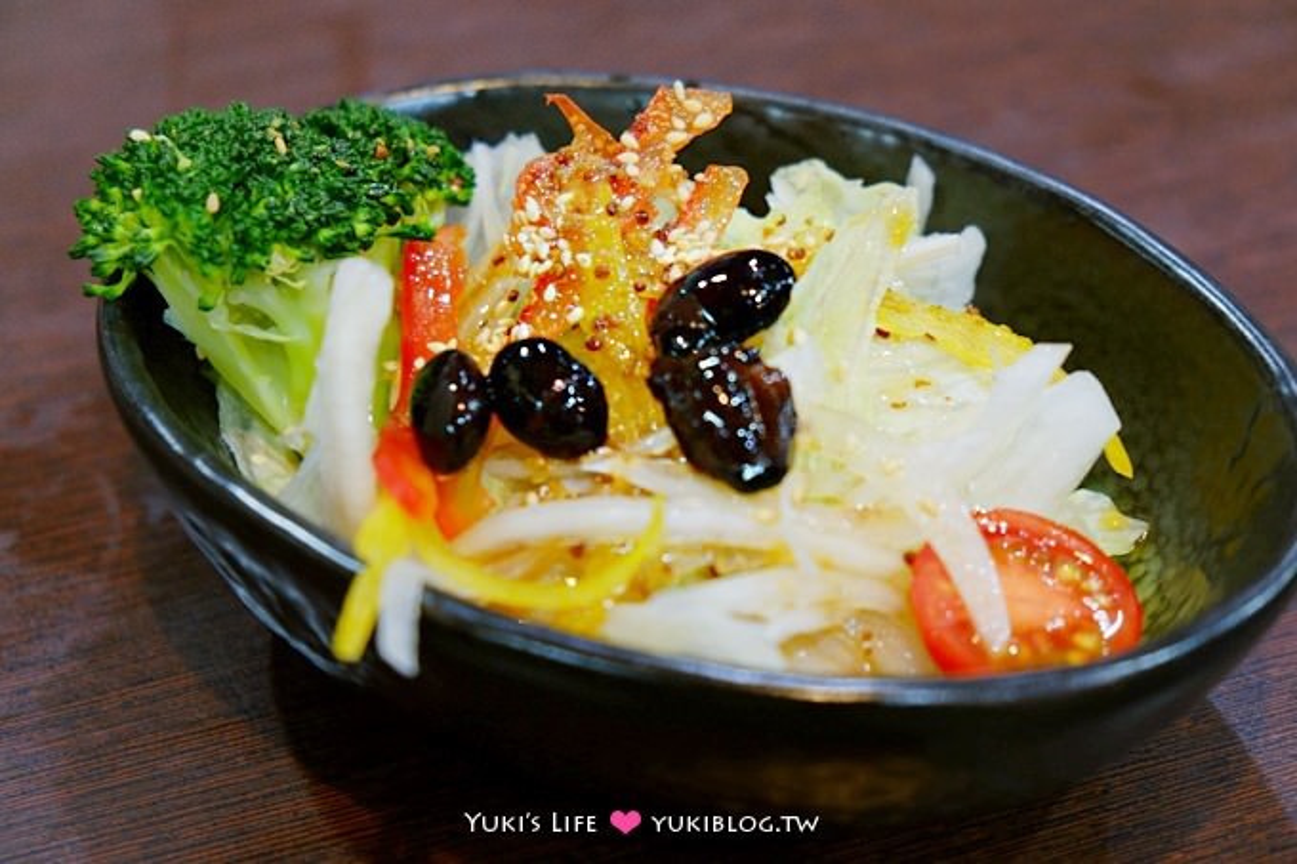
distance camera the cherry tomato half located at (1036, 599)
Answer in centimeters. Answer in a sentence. Seen from the camera, the cherry tomato half located at (1036, 599) lies at a depth of 21.7 cm.
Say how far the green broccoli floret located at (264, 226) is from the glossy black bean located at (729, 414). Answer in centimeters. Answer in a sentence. distance from the green broccoli floret located at (264, 226) to the glossy black bean located at (729, 414) is roughly 6.3 cm
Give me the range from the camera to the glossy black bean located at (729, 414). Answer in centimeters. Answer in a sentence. Looking through the camera, the glossy black bean located at (729, 414) is about 21.8 cm away.
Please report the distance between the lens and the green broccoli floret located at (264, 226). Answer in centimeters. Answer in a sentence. The z-distance from the camera to the green broccoli floret located at (264, 226) is 23.6 cm.
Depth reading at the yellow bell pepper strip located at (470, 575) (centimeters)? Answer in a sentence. The yellow bell pepper strip located at (470, 575) is at a depth of 20.5 cm.
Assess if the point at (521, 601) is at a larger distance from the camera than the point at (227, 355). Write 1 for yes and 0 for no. 0
